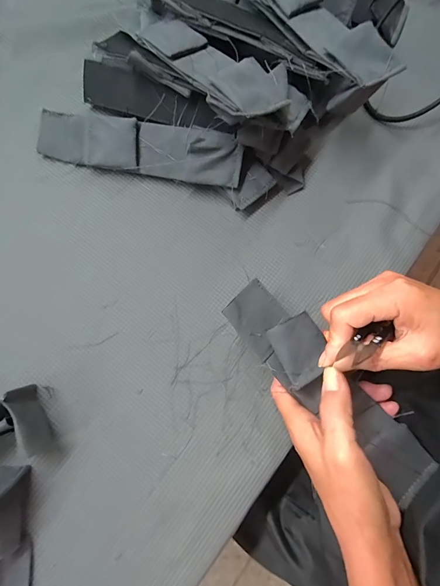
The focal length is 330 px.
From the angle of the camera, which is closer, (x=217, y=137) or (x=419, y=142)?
(x=217, y=137)

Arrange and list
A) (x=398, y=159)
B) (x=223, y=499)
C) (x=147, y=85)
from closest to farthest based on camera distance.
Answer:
(x=223, y=499) < (x=147, y=85) < (x=398, y=159)

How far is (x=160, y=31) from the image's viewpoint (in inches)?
11.60

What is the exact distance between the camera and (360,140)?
0.347 m

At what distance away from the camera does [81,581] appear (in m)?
0.263

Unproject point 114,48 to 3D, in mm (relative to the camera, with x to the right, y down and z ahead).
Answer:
(-99, -229, 311)

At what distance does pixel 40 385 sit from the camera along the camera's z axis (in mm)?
288

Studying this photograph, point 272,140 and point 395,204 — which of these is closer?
point 272,140

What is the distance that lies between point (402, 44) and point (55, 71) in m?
0.387

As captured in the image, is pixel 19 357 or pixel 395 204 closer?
pixel 19 357

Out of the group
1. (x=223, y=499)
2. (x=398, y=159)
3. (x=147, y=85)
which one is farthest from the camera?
(x=398, y=159)

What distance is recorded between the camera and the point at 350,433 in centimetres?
20.4

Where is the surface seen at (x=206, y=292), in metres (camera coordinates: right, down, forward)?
(-0.012, -0.001, 0.311)

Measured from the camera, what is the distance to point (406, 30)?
374 millimetres

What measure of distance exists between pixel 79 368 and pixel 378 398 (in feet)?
0.824

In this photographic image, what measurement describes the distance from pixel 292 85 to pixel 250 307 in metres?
0.202

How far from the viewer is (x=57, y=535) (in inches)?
10.55

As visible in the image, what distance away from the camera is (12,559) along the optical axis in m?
0.256

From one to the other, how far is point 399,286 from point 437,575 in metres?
0.179

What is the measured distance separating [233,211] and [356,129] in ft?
0.529

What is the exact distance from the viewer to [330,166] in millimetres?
338

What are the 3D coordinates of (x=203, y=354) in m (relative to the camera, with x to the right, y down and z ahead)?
(-0.015, 0.055, 0.301)

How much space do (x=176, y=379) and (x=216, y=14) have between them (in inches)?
12.80
